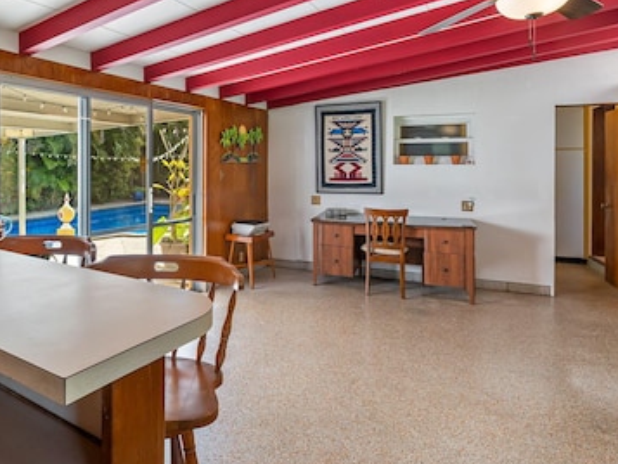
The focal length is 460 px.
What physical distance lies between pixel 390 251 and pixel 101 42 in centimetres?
366

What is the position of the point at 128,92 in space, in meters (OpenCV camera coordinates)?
(-1.83, -1.42, 4.26)

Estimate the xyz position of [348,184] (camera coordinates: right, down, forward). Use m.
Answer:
(0.47, -0.67, 6.32)

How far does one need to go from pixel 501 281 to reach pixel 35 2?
5.51 meters

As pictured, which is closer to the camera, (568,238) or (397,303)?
(397,303)

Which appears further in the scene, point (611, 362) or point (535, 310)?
point (535, 310)

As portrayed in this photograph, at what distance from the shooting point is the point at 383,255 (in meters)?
5.42

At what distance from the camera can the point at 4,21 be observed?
2803 mm

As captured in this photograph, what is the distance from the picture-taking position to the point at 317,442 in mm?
2474

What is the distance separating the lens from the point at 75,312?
877mm

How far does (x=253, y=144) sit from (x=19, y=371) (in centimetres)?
585

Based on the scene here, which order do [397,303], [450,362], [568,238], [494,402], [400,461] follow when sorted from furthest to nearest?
1. [568,238]
2. [397,303]
3. [450,362]
4. [494,402]
5. [400,461]

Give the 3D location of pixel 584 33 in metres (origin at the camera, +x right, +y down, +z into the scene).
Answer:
(2.50, -1.89, 4.68)

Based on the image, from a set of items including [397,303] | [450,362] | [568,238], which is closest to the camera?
[450,362]

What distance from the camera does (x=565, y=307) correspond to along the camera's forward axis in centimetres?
531

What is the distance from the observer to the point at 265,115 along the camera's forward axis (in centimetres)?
659

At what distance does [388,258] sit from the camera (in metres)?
5.47

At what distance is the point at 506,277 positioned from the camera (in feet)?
19.3

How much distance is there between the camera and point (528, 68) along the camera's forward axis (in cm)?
558

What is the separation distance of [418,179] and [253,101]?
2.37m

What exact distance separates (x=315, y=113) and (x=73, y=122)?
3456 mm

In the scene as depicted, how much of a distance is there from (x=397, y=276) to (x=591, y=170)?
3617 millimetres

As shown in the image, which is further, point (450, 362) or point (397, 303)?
point (397, 303)
